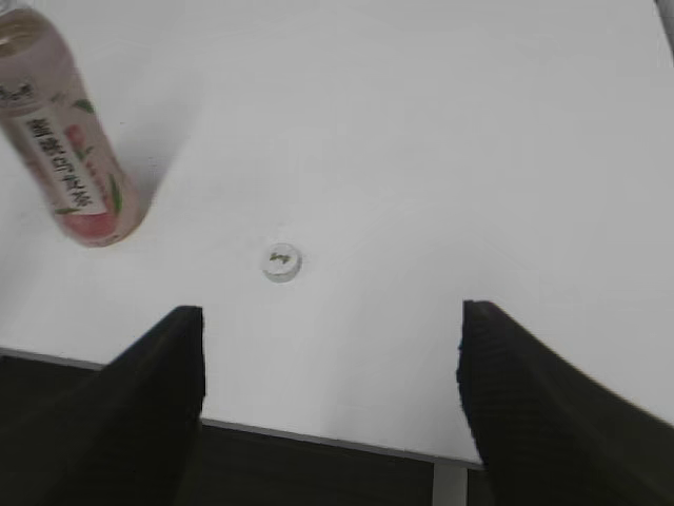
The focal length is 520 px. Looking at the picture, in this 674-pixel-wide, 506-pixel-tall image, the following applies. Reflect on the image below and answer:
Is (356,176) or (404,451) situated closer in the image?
(404,451)

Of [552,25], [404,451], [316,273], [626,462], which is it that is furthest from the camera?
[552,25]

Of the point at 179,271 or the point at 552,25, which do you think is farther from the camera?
the point at 552,25

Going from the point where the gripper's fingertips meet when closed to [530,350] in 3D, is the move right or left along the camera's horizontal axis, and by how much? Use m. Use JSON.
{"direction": "right", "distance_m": 0.036}

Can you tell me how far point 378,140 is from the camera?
0.503 metres

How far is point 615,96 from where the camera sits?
0.538 m

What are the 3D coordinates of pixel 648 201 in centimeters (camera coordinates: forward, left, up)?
(45.3, -26.8, 2.8)

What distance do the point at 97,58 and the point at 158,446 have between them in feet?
1.942

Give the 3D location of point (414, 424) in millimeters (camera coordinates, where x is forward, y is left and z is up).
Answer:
(341, -49, -125)

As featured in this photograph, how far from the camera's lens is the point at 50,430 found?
72mm

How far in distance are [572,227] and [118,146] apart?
16.51 inches

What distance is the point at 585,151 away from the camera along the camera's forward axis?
1.611ft

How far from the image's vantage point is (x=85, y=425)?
0.239 feet

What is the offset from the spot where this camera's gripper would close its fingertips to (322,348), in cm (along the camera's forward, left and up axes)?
(25.2, 1.1, -5.7)

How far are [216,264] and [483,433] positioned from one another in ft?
1.107

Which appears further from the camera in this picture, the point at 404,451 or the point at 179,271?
the point at 179,271

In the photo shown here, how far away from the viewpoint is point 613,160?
0.483m

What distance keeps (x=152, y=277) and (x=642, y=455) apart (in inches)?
15.44

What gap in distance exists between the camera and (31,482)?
59mm

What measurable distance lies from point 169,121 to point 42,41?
0.660 ft

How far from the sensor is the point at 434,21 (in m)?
0.625

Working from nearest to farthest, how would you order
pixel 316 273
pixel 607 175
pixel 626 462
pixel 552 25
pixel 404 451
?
1. pixel 626 462
2. pixel 404 451
3. pixel 316 273
4. pixel 607 175
5. pixel 552 25

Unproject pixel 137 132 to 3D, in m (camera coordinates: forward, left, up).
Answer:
(0.510, 0.198, 0.100)

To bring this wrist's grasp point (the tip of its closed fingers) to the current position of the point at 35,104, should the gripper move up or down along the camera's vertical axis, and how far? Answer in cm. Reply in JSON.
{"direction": "up", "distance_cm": 10.7}

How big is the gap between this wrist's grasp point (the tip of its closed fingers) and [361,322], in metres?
0.269

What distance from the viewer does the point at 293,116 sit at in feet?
1.720

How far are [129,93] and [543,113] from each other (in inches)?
16.84
